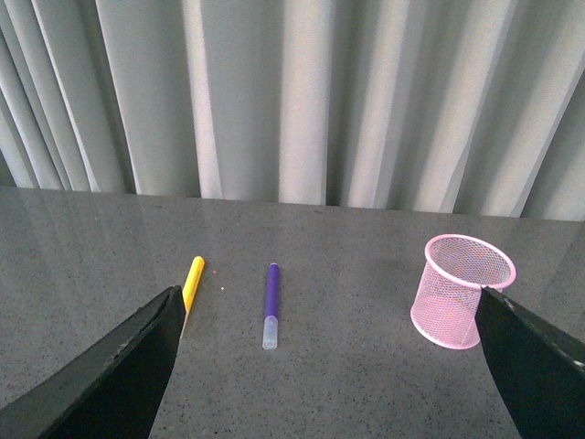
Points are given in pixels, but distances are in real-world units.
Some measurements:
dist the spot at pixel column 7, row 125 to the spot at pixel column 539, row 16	0.854 m
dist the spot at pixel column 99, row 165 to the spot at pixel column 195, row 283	0.343 m
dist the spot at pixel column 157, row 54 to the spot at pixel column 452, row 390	0.599 m
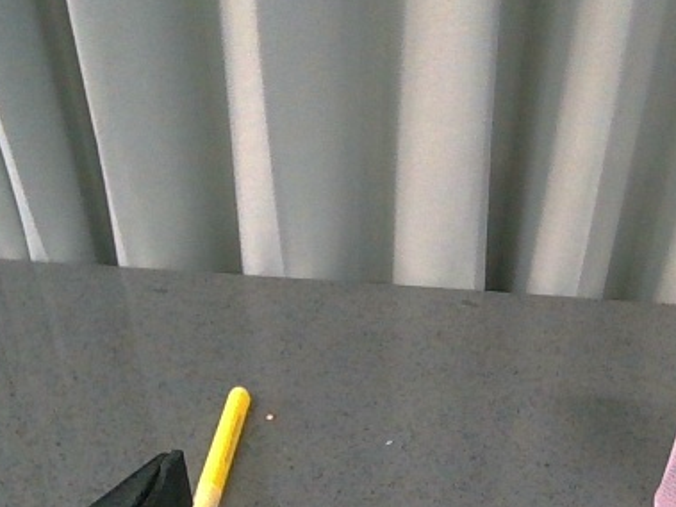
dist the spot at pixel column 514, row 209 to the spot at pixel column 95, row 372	0.387 m
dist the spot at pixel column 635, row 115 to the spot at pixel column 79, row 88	0.471 m
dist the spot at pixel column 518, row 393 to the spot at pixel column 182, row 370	0.257 m
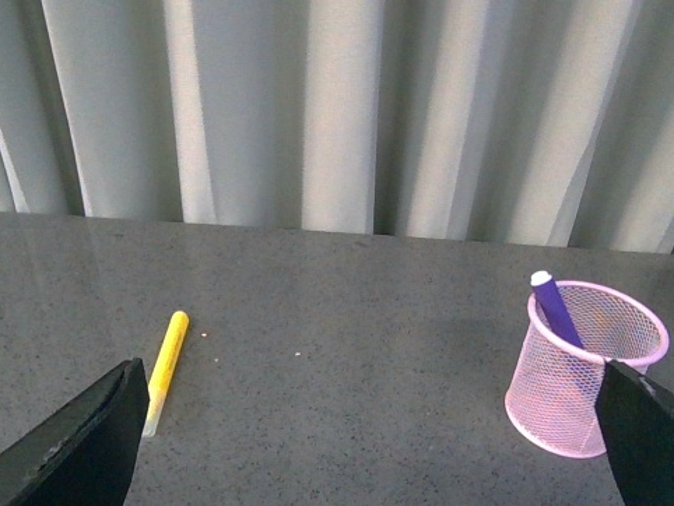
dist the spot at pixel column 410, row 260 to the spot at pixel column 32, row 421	0.402 m
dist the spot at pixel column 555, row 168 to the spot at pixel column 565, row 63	0.111 m
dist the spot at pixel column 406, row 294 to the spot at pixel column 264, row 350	0.167 m
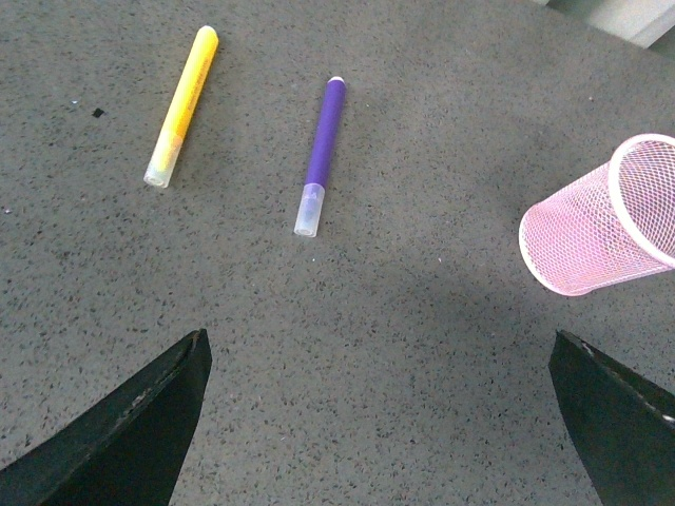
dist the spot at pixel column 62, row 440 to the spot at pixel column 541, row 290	0.322 m
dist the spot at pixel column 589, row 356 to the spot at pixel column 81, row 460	0.094 m
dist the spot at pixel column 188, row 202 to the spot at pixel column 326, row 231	0.095 m
